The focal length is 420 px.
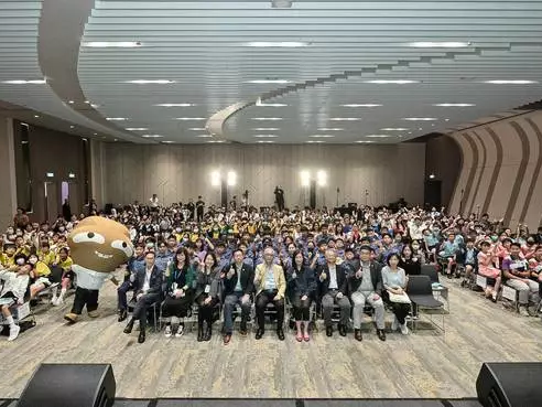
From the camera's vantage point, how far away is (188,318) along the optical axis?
7000mm

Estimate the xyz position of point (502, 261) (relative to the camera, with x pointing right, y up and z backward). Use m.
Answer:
(4.64, -1.17, -8.61)

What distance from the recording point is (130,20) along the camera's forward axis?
518cm

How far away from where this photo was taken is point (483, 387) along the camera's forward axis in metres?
4.19

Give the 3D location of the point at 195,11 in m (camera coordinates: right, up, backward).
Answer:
(-0.90, 2.27, -4.95)

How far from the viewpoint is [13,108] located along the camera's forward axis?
1307cm

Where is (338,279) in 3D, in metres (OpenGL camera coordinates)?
(1.10, -1.24, -6.92)

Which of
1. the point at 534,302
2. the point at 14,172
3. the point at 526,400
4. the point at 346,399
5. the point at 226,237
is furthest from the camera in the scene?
the point at 14,172

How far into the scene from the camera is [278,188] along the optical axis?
84.1 ft

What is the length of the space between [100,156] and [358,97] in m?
18.8

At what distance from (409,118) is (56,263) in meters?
11.3

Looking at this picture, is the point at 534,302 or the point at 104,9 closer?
the point at 104,9

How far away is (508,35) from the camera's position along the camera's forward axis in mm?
5948

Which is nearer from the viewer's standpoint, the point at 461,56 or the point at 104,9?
the point at 104,9

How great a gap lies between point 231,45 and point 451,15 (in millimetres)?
2958

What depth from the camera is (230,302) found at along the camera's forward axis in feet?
21.3

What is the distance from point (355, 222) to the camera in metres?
15.7

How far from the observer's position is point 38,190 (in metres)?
17.6

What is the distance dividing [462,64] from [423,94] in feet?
8.46

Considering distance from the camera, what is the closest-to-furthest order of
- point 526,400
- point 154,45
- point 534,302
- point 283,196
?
point 526,400
point 154,45
point 534,302
point 283,196

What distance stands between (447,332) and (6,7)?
7592 millimetres

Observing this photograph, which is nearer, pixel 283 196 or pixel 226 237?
pixel 226 237

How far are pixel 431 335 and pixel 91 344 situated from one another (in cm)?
522
